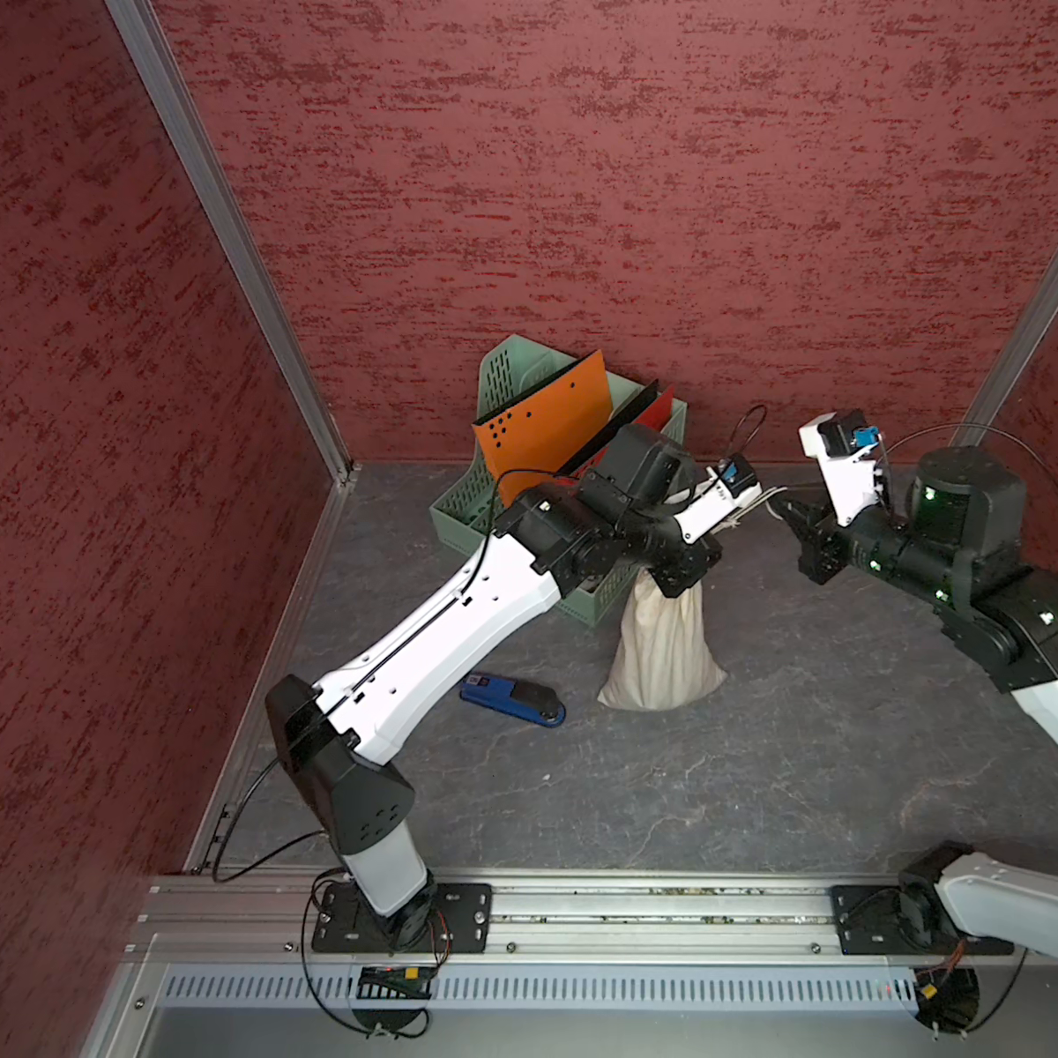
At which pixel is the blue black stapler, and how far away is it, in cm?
(539, 704), 92.4 cm
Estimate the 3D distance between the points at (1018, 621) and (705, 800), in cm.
53.6
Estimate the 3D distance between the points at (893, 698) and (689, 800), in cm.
34.7
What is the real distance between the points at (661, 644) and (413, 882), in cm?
36.1
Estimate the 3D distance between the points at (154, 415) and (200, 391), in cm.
9.8
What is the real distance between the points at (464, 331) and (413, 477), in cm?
32.0
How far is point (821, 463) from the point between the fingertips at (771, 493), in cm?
10.7
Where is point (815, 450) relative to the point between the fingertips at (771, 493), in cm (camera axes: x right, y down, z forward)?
1.1, -3.0, -10.6
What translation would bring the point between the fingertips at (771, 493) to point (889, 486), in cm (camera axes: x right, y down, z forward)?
9.1, -0.3, -6.4
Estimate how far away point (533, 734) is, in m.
0.901
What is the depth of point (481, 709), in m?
0.921
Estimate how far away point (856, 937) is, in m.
0.740
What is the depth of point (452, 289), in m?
0.983
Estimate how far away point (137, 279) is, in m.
0.744
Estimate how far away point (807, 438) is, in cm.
54.8
